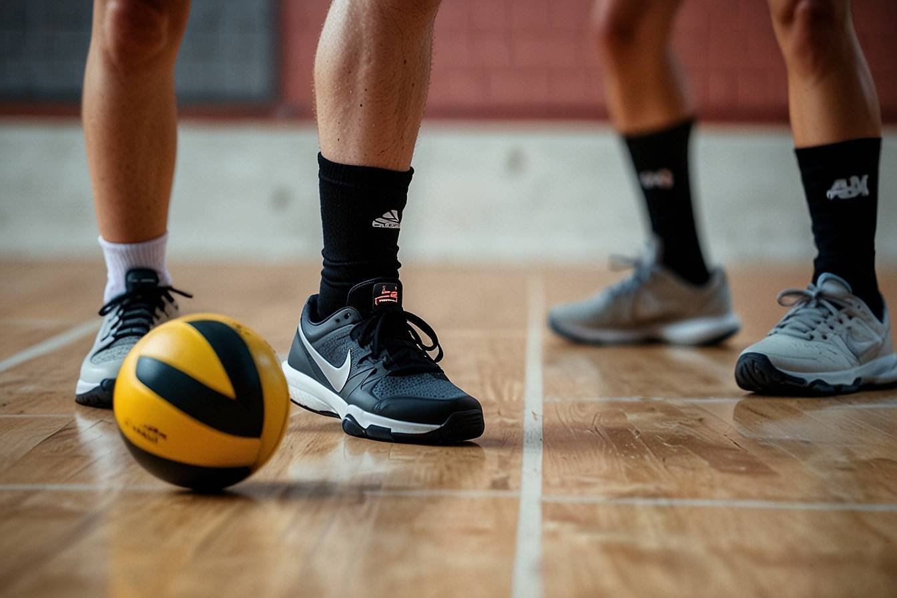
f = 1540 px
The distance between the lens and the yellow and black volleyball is 1.59 m.
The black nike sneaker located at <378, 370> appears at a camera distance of 1.86 m.
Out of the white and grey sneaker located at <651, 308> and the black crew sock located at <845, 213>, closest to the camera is the black crew sock.
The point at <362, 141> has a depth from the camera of 1.90 m.
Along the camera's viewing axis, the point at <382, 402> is 1.83 m out.
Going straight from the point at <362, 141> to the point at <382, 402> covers 0.33 m.
